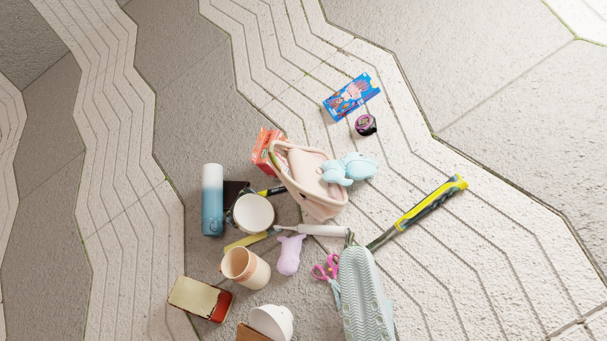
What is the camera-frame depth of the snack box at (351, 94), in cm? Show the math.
Edge pixels: (328, 113), (373, 81)
Real size parallel to the image plane ≈ 16.0 cm
Apparent size = √((373 - 328)² + (113 - 81)²) = 55 px
Focal length ≈ 440 px
Distance = focal length × real size / apparent size = 440 × 16.0 / 55 = 128.0 cm
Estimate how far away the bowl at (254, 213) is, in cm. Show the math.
Edge pixels: (232, 213), (275, 214)
Real size parallel to the image plane ≈ 11.5 cm
Apparent size = √((275 - 232)² + (214 - 213)²) = 43 px
Distance = focal length × real size / apparent size = 440 × 11.5 / 43 = 117.7 cm
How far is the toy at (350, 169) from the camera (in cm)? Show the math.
Edge pixels: (322, 179), (375, 161)
Real size parallel to the image plane ≈ 13.9 cm
Apparent size = √((375 - 322)² + (179 - 161)²) = 56 px
Distance = focal length × real size / apparent size = 440 × 13.9 / 56 = 109.2 cm
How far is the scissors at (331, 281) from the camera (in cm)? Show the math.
Edge pixels: (335, 253), (337, 309)
Real size parallel to the image plane ≈ 13.1 cm
Apparent size = √((337 - 335)² + (309 - 253)²) = 56 px
Distance = focal length × real size / apparent size = 440 × 13.1 / 56 = 102.9 cm
